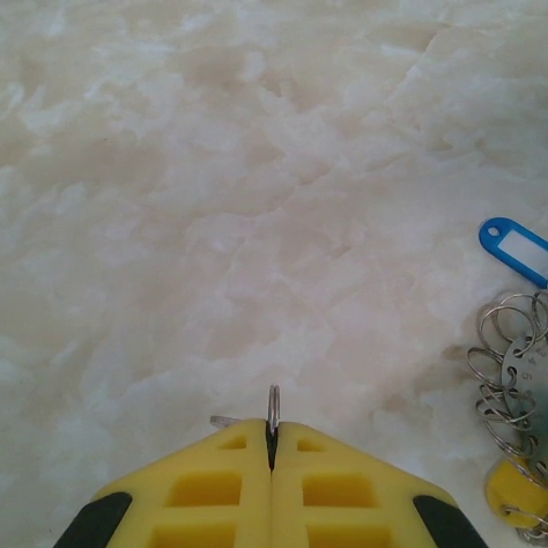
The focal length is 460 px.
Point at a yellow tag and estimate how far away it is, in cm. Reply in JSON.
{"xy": [517, 491], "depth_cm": 17.7}
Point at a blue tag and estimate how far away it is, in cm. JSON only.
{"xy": [527, 252], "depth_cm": 21.9}
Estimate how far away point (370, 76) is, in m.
0.271
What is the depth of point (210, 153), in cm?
25.2
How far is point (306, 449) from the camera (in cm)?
8.1
